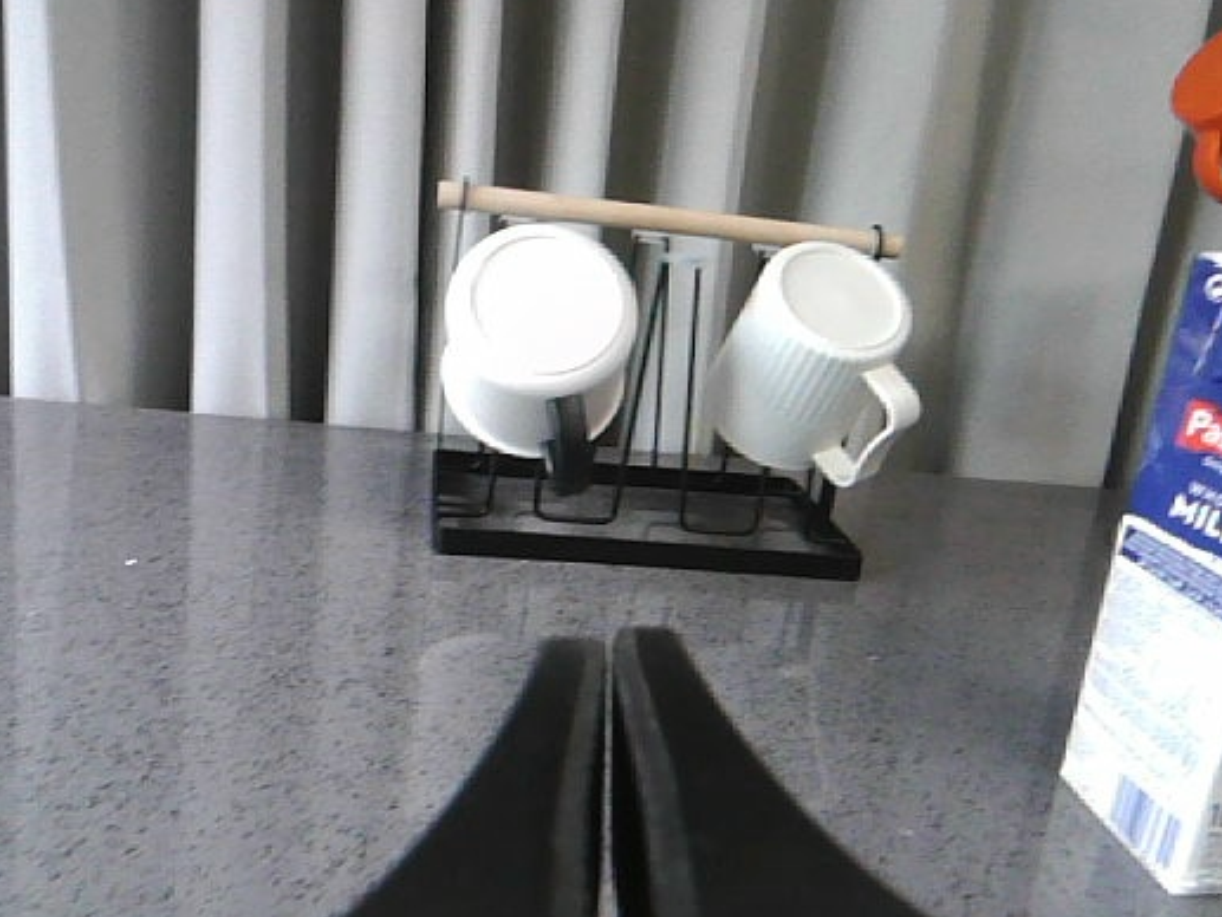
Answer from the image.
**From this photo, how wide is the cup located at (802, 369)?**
About 0.097 meters

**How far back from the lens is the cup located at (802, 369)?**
About 0.548 meters

